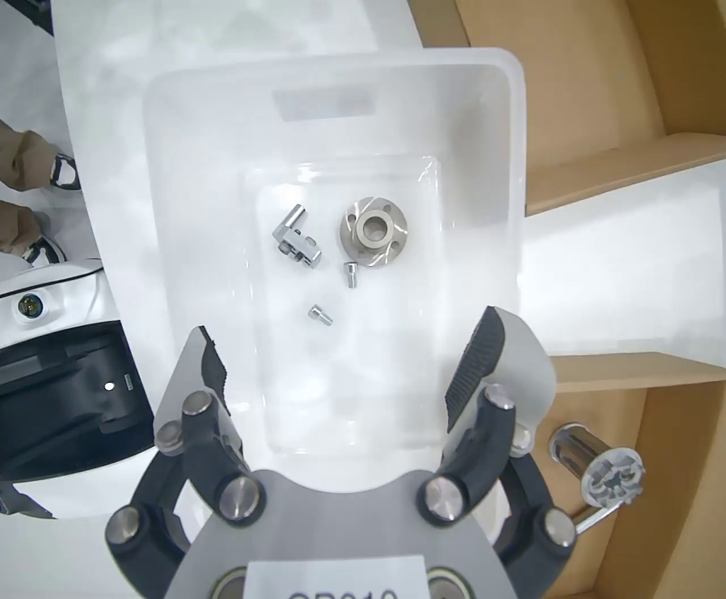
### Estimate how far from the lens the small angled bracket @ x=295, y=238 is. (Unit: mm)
Depth: 230 mm.

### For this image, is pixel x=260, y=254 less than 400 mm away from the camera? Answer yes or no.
yes

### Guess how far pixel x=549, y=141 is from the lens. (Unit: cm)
It's about 23.2 cm away.

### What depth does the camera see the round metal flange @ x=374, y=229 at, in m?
Close to 0.228 m.

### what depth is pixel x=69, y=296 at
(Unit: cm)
49.6 cm or so.

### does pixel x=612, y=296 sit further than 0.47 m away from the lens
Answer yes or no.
no

